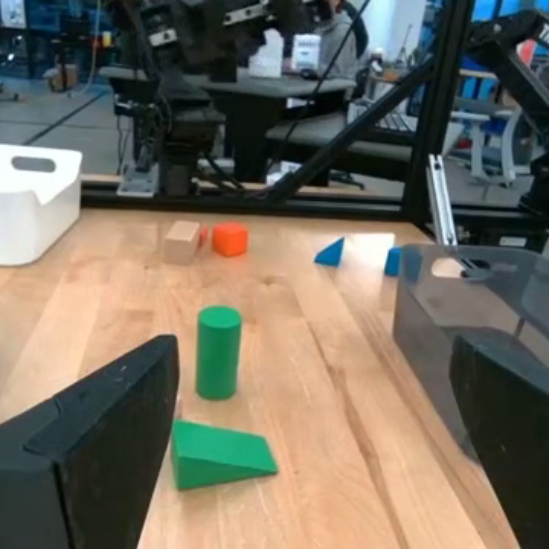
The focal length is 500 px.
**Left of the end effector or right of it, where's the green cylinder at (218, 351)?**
Looks like left.

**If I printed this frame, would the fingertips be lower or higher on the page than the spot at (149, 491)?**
In the frame, the fingertips appear higher than the spot at (149, 491).

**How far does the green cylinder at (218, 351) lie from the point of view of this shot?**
I'd estimate 32.7 cm.

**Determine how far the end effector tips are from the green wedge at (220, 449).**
My estimate: 19.4 cm.

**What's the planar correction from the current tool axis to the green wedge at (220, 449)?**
To line the gripper up with the green wedge at (220, 449) in its own frame, it should move 3.7 cm to the left and 13.3 cm down.

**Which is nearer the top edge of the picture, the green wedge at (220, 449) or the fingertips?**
The fingertips are nearer the top of the picture than the green wedge at (220, 449).

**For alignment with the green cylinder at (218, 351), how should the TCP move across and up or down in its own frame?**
It's 4.2 cm to the left and 10.1 cm down.

